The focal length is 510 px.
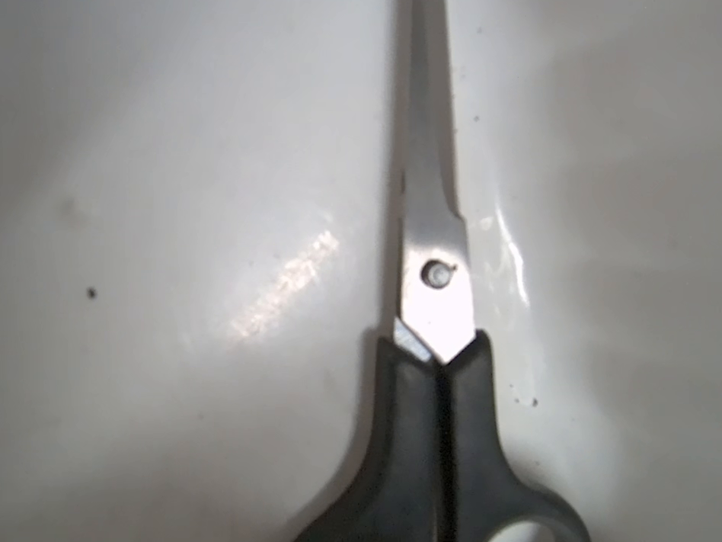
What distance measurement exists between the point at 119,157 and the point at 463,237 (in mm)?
60

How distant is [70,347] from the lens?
8.1cm

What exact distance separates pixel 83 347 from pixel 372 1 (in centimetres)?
7.1

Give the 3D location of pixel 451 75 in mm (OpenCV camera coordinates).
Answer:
(15, -31, 92)

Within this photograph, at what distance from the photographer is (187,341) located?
0.283 feet

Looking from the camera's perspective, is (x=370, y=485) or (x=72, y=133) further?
(x=370, y=485)

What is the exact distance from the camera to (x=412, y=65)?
88 millimetres

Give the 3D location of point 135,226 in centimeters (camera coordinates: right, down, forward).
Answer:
(-3.7, -0.7, 8.2)

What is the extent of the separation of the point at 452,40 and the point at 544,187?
2.9 centimetres

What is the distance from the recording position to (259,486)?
3.60 inches

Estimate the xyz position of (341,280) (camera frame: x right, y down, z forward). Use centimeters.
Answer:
(-0.4, 0.2, 9.2)

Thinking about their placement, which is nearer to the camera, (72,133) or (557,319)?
(72,133)

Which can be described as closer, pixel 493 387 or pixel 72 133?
pixel 72 133

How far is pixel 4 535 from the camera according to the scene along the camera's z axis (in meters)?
0.080

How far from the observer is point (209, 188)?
0.084m

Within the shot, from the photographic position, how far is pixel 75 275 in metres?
0.080

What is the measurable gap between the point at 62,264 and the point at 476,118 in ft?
0.243

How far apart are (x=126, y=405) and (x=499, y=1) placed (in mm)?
90

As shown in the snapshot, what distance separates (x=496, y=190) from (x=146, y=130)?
6.1 cm

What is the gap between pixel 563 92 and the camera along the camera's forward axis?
9.4 centimetres

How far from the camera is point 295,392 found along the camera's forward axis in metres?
0.092
